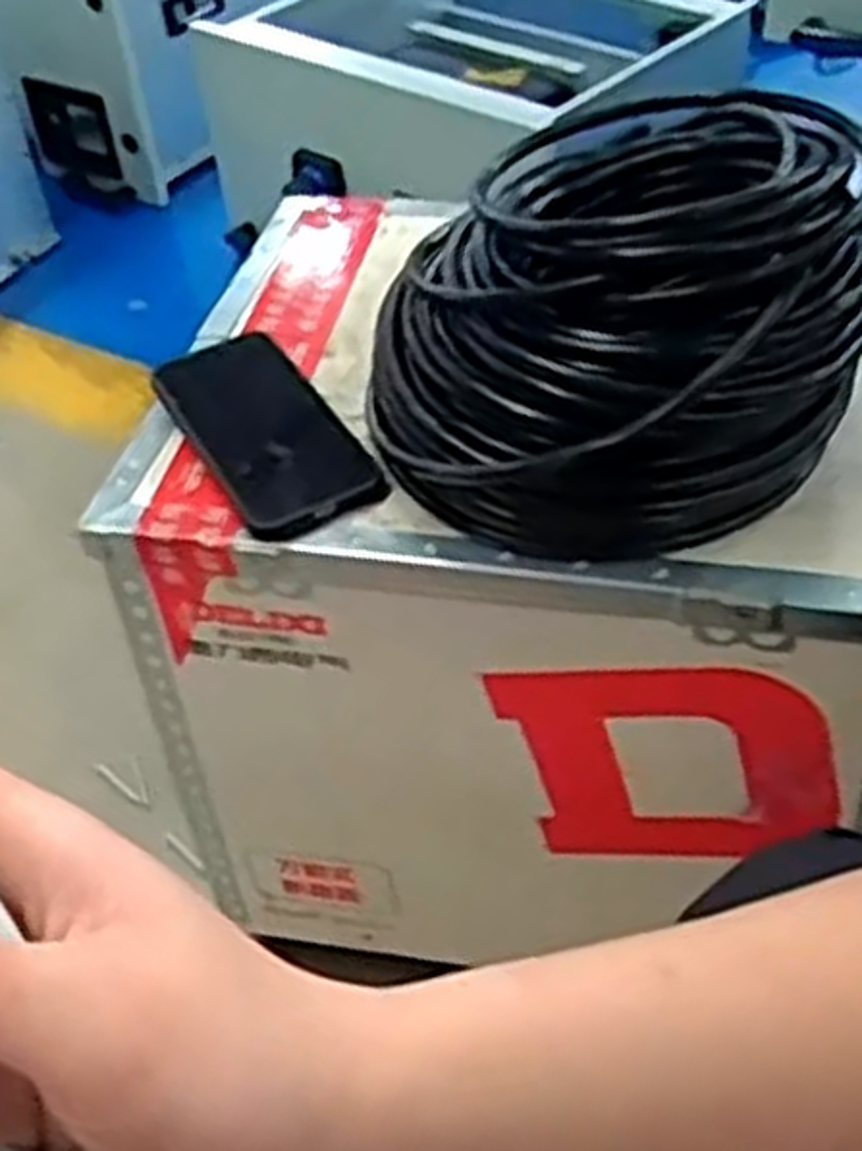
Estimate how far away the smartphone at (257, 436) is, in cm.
78.7
